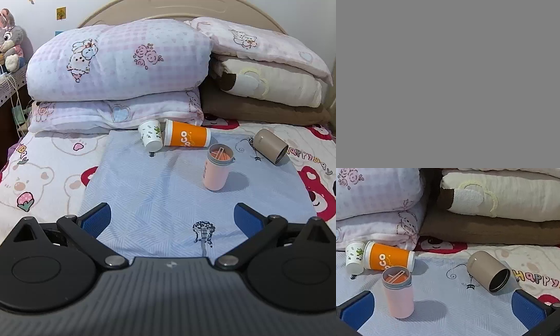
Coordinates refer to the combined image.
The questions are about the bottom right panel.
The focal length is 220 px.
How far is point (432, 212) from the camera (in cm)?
78.5
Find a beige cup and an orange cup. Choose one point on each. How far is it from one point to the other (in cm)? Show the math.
Beige cup: at (489, 271), depth: about 52.7 cm
Orange cup: at (388, 259), depth: about 57.9 cm
Offset in the image plane: about 26.2 cm
Depth offset = 57.9 - 52.7 = 5.2 cm
Distance = sqrt(offset in the image plane^2 + depth offset^2) = sqrt(26.2^2 + 5.2^2) = 26.7 cm
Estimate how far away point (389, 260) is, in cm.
57.9
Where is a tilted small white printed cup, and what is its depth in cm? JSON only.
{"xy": [355, 256], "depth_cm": 58.6}
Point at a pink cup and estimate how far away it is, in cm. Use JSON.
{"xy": [398, 293], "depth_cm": 42.3}
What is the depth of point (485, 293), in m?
0.546
